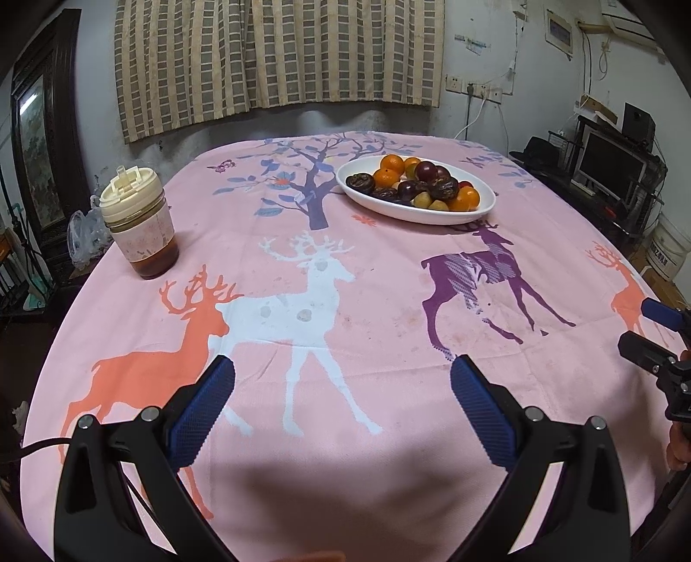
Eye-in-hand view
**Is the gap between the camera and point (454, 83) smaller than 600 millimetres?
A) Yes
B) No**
B

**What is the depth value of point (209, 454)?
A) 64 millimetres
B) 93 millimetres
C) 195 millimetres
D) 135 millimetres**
D

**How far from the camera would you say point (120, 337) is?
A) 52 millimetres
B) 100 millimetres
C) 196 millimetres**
C

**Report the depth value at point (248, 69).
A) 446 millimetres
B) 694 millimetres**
B

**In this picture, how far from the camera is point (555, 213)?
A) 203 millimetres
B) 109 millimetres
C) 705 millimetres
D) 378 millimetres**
D

